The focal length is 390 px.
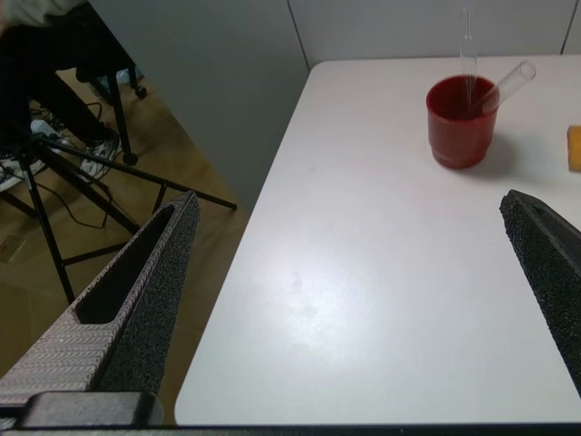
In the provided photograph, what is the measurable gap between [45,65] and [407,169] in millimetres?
1683

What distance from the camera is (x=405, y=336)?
1.321ft

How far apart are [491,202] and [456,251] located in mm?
79

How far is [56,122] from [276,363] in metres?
2.279

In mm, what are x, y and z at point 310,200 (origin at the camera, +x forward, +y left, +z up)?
(537, -29, 25)

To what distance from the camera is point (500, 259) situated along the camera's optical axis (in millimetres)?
413

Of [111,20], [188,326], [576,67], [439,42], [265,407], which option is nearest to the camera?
[265,407]

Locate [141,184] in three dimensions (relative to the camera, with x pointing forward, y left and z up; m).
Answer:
(1.891, 0.695, 0.156)

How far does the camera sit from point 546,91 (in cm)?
51.4

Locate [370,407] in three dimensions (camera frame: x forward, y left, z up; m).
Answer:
(0.378, -0.079, -0.186)

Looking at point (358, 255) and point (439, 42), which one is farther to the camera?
point (439, 42)

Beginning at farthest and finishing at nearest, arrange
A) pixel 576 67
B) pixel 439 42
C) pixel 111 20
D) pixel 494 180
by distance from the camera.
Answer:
pixel 111 20
pixel 439 42
pixel 576 67
pixel 494 180

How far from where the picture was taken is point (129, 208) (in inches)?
71.73

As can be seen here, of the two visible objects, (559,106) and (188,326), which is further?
(188,326)

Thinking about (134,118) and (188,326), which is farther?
(134,118)

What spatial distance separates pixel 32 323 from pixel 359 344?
5.531 feet

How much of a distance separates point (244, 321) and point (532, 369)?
30.9 centimetres

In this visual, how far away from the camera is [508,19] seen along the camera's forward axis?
1.722 feet

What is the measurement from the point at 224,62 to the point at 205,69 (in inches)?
2.40

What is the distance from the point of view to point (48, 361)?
0.237 feet

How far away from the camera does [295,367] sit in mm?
424

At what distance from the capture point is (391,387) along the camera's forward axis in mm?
382

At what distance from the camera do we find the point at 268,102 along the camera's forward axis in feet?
2.798
